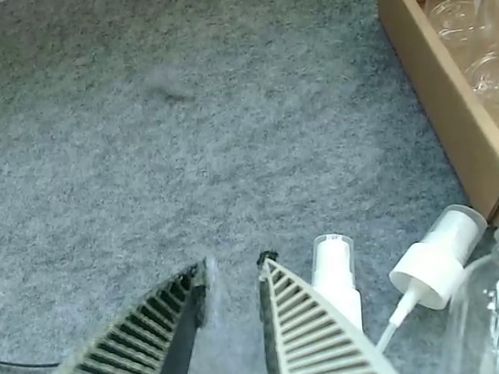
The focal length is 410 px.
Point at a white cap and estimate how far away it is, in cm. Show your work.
Position in the image: (426, 274)
Edges: (394, 325), (471, 209)
Size in the image = √((471 − 394)² + (325 − 209)²) = 139 px
Physical size ≈ 5.8 cm
Distance from the camera = focal length × physical size ÷ size in the image = 410 × 5.8 ÷ 139 = 17.1 cm
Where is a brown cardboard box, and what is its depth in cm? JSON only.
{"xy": [478, 148], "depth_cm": 16.3}
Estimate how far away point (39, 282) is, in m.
0.238
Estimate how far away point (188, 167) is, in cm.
24.4
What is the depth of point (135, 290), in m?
0.217
